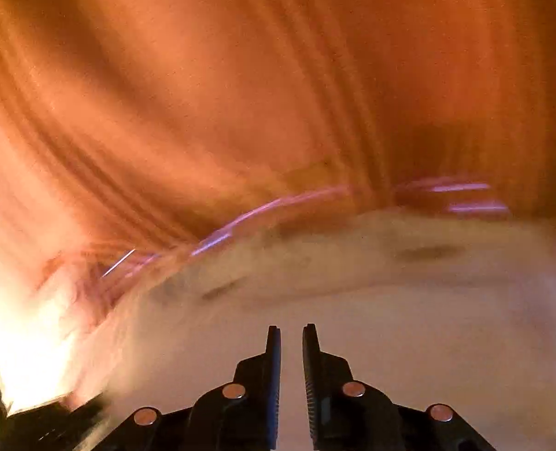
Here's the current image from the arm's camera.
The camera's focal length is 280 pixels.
Question: Tell me: the point at 298,389 or the point at 397,209, which is nearer the camera?
Answer: point at 298,389

Question: How far from the camera would you say the point at 85,190 is in inches?
Answer: 12.3

Question: whats closer to the camera the point at 361,117 or the point at 179,306
Answer: point at 361,117

Question: How far from the camera would you say the point at 226,279 is in inches?
Answer: 13.5

Question: For this image, determine the depth of the point at 45,201. Answer in inches.
Answer: 12.5

Question: What distance separates the point at 45,201 from the point at 226,279 in inches?
Answer: 12.0

Question: Measure the point at 179,306 to the point at 298,389, straight line. Answer in inches.
Answer: 8.2

